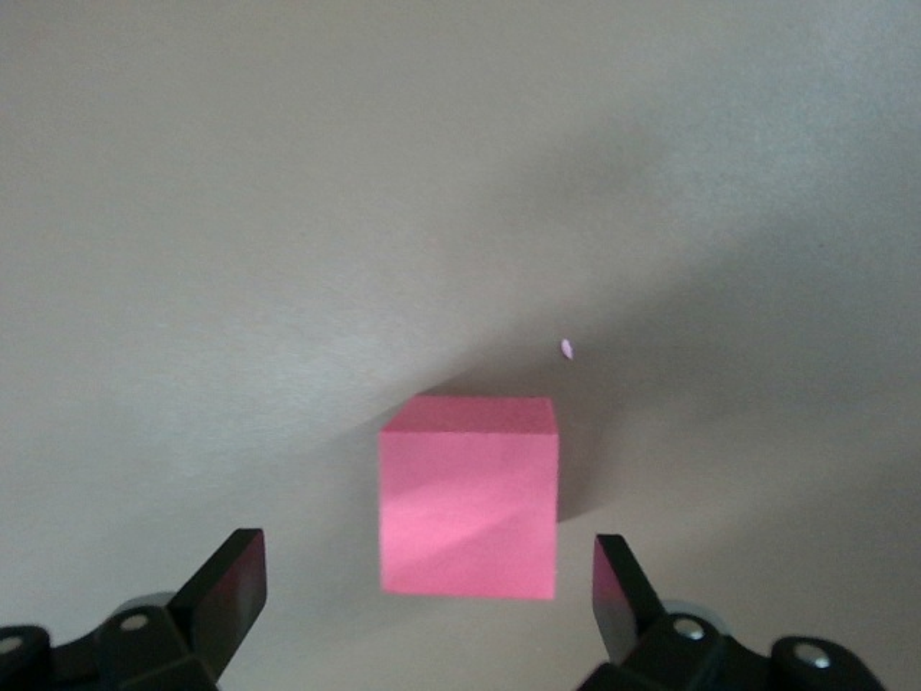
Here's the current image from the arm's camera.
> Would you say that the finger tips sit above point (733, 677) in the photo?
yes
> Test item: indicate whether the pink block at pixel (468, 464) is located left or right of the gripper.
right
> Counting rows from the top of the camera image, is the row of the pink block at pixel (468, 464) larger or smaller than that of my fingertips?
smaller
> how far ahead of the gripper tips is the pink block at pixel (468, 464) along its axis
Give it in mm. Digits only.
25
